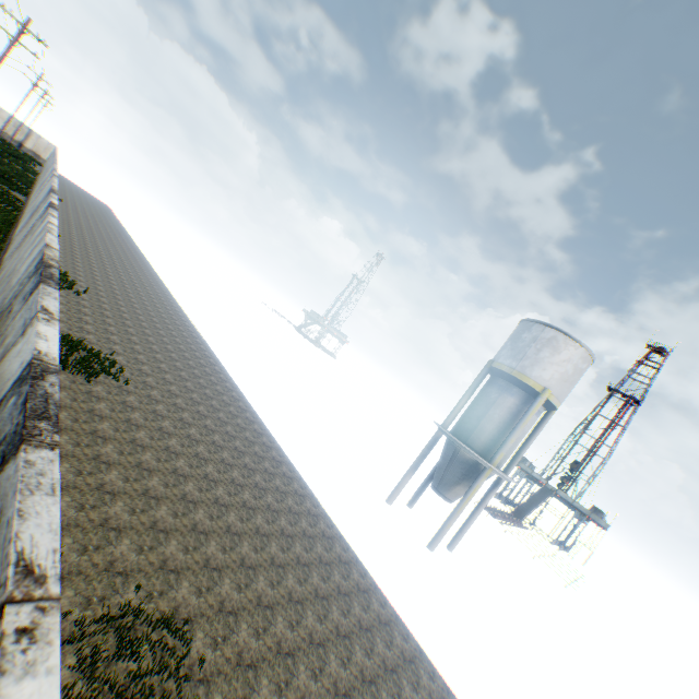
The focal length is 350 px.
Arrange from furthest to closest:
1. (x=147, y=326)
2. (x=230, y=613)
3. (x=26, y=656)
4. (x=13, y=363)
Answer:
(x=147, y=326), (x=230, y=613), (x=13, y=363), (x=26, y=656)

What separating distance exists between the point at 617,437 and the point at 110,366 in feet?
219

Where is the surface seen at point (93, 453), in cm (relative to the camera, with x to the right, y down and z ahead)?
(-609, 248, 830)

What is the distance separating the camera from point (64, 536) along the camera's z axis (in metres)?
6.14

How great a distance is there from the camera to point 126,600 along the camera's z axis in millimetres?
5703

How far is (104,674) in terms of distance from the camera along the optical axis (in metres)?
4.82

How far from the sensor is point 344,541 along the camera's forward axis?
1244 cm

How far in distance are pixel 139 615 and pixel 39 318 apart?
489cm

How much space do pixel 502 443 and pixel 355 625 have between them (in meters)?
11.5

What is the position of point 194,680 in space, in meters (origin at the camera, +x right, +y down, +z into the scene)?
(-2.42, 5.19, 5.48)

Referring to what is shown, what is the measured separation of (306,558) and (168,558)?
424 cm

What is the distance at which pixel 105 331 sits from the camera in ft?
49.1

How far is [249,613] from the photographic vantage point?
7223 millimetres

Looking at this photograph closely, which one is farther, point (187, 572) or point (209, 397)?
point (209, 397)

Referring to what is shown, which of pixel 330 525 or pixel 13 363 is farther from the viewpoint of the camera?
pixel 330 525

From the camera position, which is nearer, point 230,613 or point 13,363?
point 13,363

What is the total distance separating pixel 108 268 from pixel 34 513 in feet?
93.8

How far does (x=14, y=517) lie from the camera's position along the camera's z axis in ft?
6.32

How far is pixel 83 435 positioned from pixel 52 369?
6813mm

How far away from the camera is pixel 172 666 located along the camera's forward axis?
520 centimetres

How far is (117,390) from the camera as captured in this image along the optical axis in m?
11.5

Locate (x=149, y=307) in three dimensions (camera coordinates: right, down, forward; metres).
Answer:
(-13.09, -2.75, 22.83)

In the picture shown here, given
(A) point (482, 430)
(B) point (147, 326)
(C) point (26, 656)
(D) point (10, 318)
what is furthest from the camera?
(B) point (147, 326)
